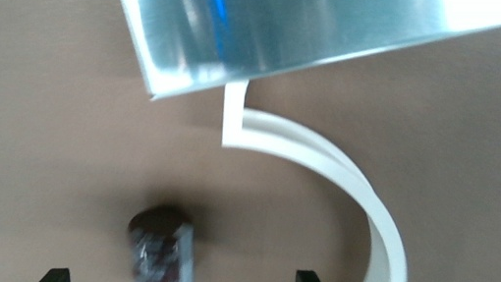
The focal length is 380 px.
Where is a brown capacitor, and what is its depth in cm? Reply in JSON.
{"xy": [160, 231], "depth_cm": 16.8}
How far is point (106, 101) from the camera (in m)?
0.17
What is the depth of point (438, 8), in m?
0.11
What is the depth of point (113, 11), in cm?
15.4
